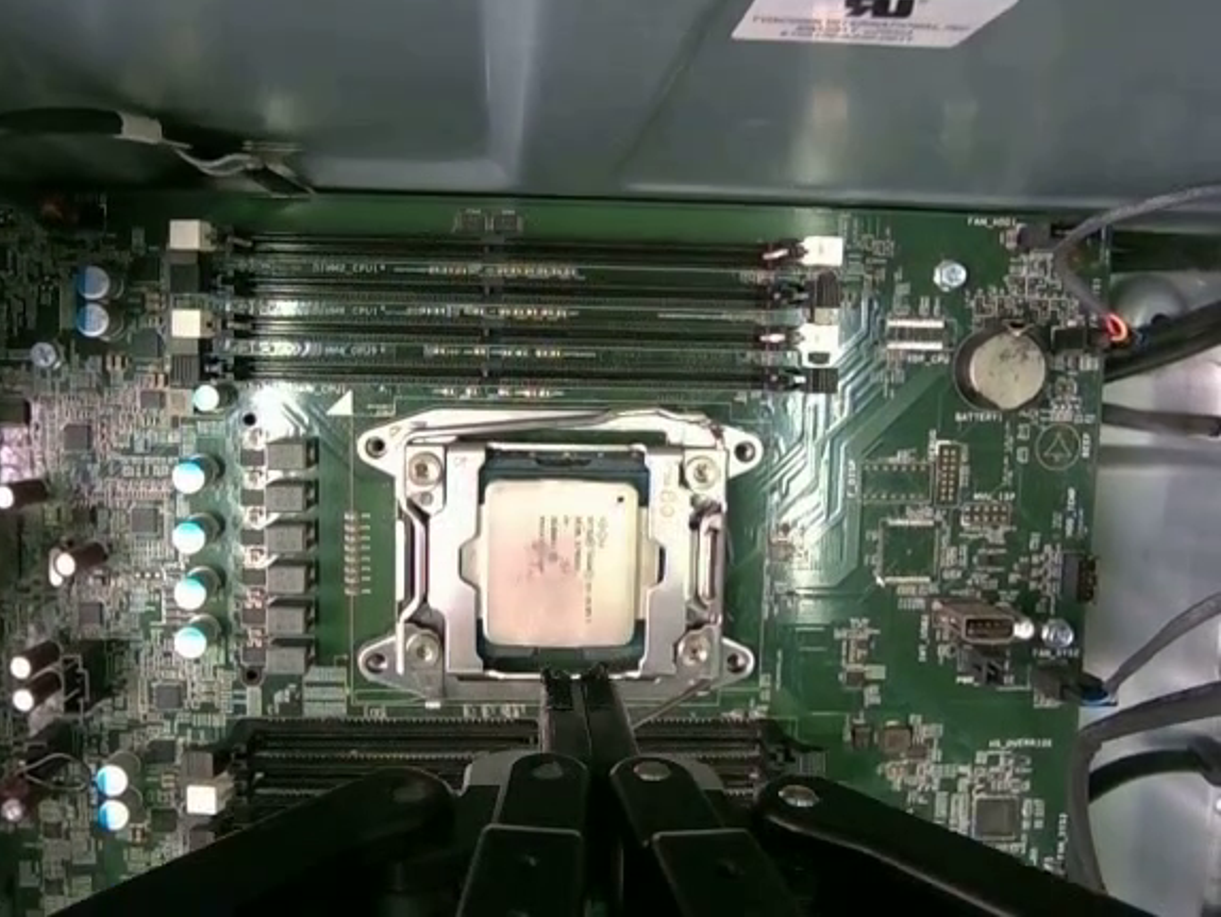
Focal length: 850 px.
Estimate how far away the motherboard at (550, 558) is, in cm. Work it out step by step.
Actual span ≈ 28.4 cm
Opposite edges: (11, 552), (1092, 566)
Apparent span = √((1092 − 11)² + (566 − 552)²) = 1081 px
Depth = focal length × actual span / apparent span = 850 × 28.4 / 1081 = 22.3 cm
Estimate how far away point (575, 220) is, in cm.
21.5
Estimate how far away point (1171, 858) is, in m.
0.250
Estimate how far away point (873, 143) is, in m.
0.165
